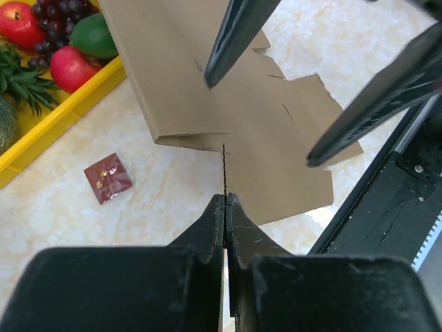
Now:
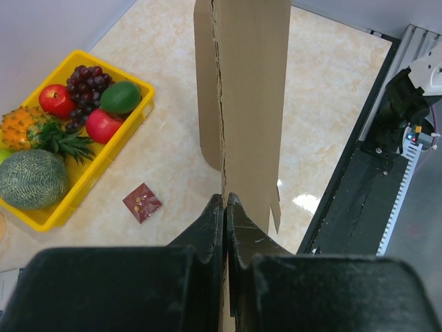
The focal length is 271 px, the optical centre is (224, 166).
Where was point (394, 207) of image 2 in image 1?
[424, 244]
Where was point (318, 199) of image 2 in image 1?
[331, 215]
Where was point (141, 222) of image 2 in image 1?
[101, 202]
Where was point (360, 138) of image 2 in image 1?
[396, 149]
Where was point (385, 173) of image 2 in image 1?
[420, 199]
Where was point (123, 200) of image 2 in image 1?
[85, 171]
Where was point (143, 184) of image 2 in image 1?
[114, 154]
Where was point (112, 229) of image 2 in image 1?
[63, 205]
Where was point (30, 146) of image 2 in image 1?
out of view
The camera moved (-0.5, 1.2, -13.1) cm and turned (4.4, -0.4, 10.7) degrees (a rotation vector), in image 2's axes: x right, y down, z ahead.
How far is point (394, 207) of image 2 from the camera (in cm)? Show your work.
In image 1: (424, 244)
Lens distortion: small
With the camera's turn undone = (424, 244) rotated by (-4.4, 0.4, -10.7) degrees = (444, 227)
Disparity in x = 444 - 394 = 50 px
Pixels from centre = 444 - 224 = 220 px
Depth = (focal length * move right - pixels from centre * move ahead) / disparity = (271 * (-0.5) - 220 * (-13.1)) / 50 = (-135.5 - (-2882)) / 50 = 2746.5 / 50 = 54.9 cm
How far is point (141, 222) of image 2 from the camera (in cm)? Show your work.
In image 1: (101, 202)
Lens distortion: small
With the camera's turn undone = (101, 202) rotated by (-4.4, 0.4, -10.7) degrees = (112, 246)
Disparity in x = 112 - 141 = -29 px
Pixels from centre = 112 - 224 = -112 px
Depth = (focal length * move right - pixels from centre * move ahead) / disparity = (271 * (-0.5) - (-112) * (-13.1)) / (-29) = (-135.5 - 1467.2) / (-29) = -1602.7 / (-29) = 55.3 cm
